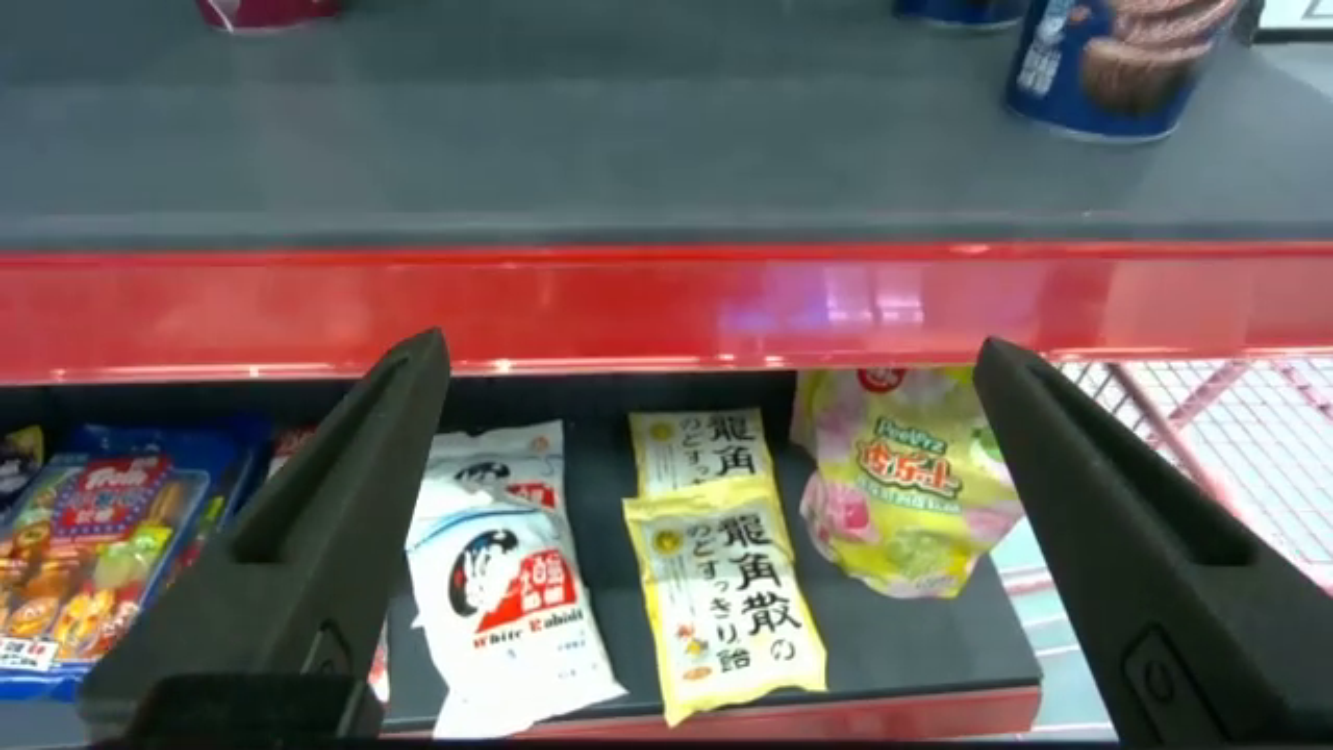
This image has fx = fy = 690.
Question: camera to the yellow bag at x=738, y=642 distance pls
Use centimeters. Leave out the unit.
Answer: 44.7

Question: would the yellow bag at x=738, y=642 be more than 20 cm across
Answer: no

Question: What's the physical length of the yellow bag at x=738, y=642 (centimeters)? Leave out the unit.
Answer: 15.8

